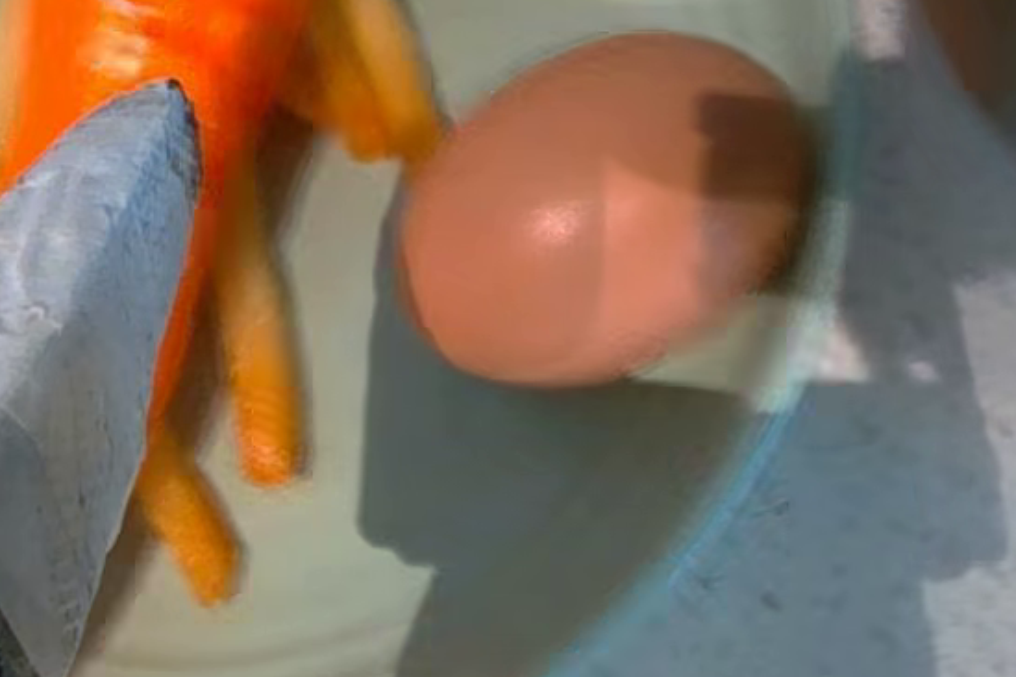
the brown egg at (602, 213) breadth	0.043 m
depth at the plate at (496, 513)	0.181 m
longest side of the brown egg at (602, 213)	0.061 m
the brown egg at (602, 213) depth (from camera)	0.159 m
